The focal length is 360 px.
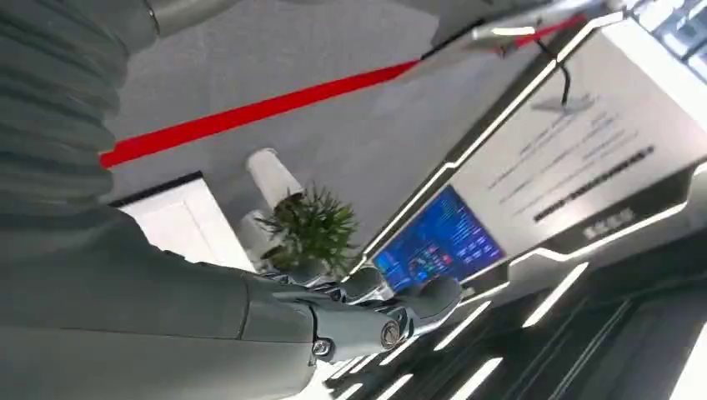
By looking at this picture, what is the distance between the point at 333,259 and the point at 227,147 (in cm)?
106.7

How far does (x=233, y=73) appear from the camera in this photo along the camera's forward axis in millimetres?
1857

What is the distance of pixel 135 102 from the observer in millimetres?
1650

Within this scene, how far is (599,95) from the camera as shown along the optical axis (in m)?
4.26

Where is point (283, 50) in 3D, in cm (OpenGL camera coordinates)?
(-38.3, 81.9, -193.8)

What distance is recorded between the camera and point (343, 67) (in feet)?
7.80

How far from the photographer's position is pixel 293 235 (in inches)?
101.64

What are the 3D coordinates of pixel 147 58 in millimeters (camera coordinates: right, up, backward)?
(-868, 606, -1507)

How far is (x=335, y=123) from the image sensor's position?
2951mm

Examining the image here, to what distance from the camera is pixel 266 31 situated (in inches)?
69.14

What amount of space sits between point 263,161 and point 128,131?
935 millimetres

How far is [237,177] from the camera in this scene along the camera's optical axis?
2.74 metres

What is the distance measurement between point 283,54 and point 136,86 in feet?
2.47

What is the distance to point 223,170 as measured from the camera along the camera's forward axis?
2.54 m

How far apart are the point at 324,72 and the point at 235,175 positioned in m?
1.02

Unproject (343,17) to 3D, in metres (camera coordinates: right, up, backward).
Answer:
(-0.057, 1.028, -2.000)
